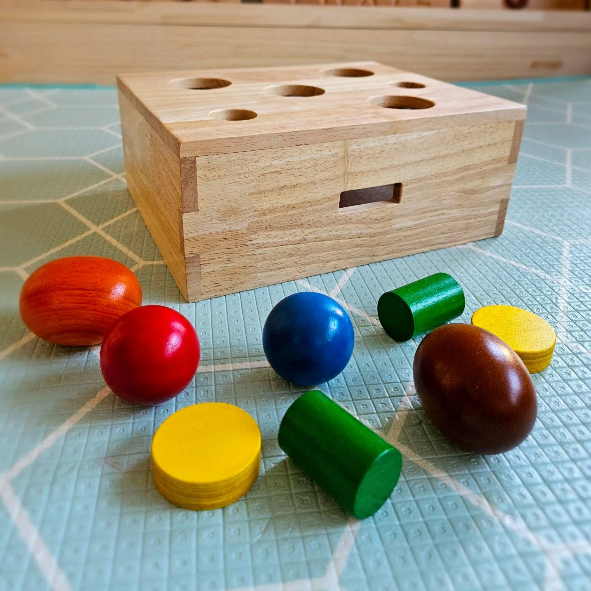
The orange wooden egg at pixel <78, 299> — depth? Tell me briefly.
About 41.3 centimetres.
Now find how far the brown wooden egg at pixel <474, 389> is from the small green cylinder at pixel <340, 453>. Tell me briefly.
Straight line: 5.9 centimetres.
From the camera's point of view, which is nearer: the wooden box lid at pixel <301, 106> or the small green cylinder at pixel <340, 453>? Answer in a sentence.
The small green cylinder is closer to the camera.
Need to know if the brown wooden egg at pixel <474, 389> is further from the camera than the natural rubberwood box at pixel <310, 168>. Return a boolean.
False
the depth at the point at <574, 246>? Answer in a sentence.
It's about 54.7 centimetres away.
